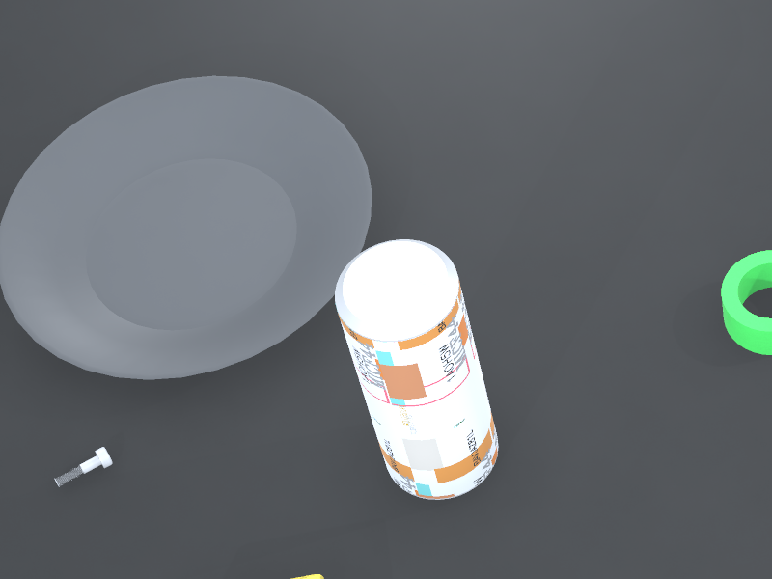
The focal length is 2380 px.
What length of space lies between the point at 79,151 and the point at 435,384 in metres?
0.306

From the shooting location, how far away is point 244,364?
115.6 centimetres

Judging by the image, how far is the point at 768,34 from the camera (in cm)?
122.5

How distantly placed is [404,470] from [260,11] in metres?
0.333

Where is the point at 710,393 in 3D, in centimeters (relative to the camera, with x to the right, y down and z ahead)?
(15.0, 4.8, 110.0)

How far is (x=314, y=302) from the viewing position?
1.146 meters

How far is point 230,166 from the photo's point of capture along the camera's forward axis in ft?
4.031

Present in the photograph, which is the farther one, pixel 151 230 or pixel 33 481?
pixel 151 230

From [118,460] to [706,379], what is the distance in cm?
28.1

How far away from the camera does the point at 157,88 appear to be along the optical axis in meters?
1.246

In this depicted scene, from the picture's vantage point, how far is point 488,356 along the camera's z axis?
3.720 ft

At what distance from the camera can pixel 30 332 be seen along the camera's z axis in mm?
1163

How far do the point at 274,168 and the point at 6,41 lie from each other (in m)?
0.196

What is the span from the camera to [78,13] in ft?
4.334

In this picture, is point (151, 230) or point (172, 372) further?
point (151, 230)

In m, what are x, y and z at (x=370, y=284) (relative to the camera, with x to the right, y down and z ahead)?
(-0.007, -0.002, 1.001)
